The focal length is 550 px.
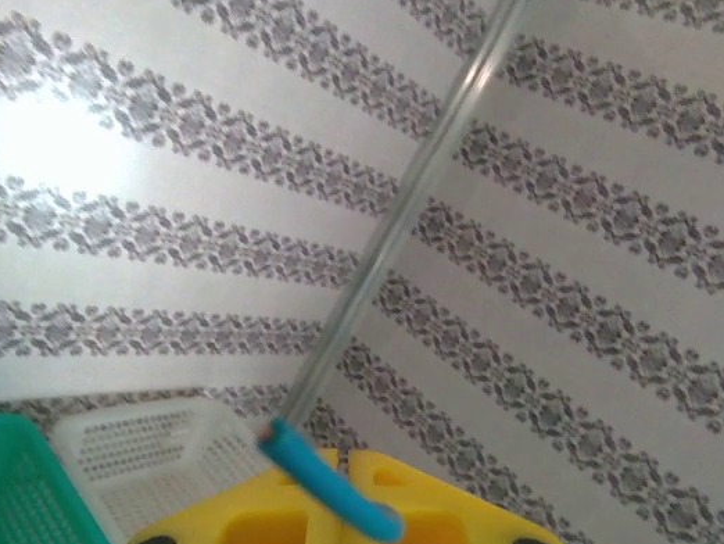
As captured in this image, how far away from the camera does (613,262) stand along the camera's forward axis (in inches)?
27.86

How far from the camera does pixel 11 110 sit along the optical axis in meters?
0.46

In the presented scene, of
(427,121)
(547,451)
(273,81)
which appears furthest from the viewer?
(427,121)

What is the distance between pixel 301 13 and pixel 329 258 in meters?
0.37

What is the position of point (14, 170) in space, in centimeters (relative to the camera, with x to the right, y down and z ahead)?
(-31.6, -9.3, 48.1)

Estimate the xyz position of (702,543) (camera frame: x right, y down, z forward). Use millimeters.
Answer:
(386, 308, 624)

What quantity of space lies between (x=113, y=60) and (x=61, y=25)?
5.1cm

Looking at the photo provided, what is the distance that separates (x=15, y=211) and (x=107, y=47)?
17.6 centimetres

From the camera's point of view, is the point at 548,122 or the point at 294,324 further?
the point at 294,324

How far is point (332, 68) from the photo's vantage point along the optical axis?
0.67 meters

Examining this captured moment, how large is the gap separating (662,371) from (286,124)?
544mm

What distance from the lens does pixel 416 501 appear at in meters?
0.07

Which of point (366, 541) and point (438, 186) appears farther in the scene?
point (438, 186)

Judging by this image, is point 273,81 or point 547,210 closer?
point 273,81

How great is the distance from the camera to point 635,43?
0.71 meters

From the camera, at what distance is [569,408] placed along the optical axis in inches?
28.50

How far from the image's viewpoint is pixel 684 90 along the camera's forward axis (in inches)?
26.67

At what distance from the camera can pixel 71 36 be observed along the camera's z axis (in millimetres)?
460

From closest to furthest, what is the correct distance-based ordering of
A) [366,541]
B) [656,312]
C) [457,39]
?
[366,541] < [656,312] < [457,39]

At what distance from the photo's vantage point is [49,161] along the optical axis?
49.9 centimetres

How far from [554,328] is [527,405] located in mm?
113

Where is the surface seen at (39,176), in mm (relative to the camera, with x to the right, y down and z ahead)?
(-304, -90, 500)

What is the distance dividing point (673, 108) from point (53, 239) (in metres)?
0.73
